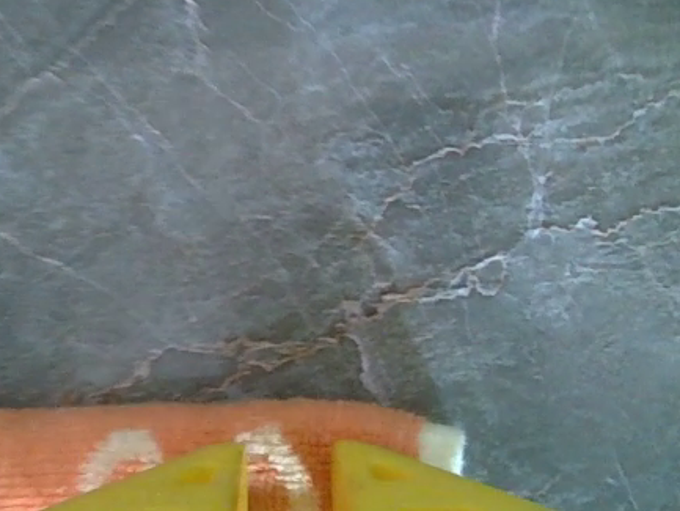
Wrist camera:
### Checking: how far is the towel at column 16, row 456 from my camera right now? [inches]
It's about 4.1 inches away.

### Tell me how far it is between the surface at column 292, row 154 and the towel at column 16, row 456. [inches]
Close to 2.9 inches.

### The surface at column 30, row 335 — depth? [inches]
About 4.3 inches from the camera.

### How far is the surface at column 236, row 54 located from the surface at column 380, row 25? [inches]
0.9 inches

